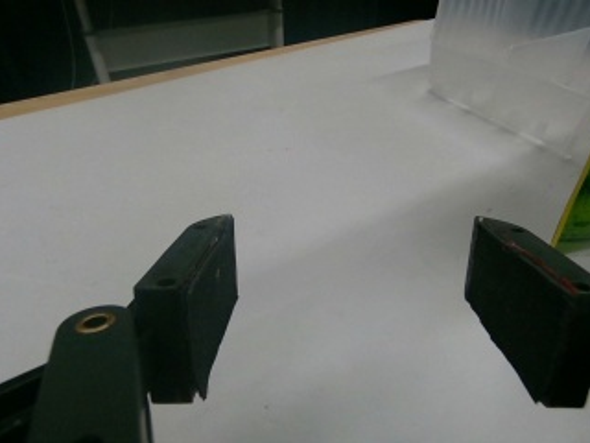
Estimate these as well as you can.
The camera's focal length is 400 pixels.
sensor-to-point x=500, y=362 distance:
176 millimetres
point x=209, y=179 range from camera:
284 millimetres
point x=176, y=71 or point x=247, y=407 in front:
point x=247, y=407
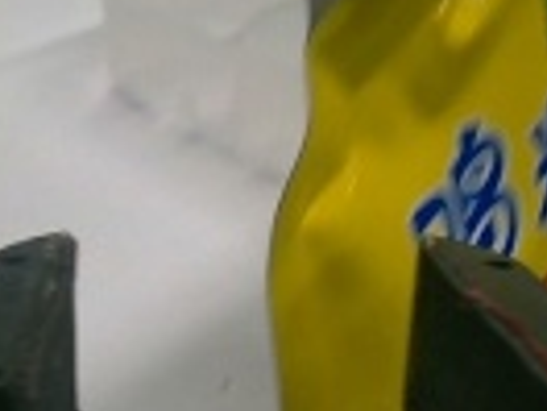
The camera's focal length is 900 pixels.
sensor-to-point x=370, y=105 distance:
133 millimetres
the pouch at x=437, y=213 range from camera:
143 millimetres
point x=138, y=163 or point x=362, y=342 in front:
point x=362, y=342
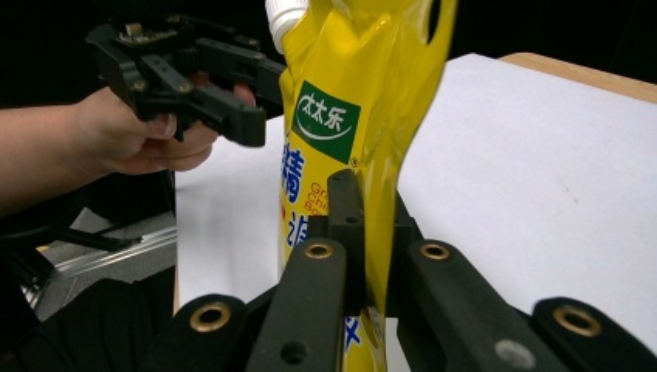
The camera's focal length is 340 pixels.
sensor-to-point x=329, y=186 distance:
103 millimetres
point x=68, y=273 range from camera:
1310 millimetres
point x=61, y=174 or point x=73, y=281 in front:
point x=61, y=174
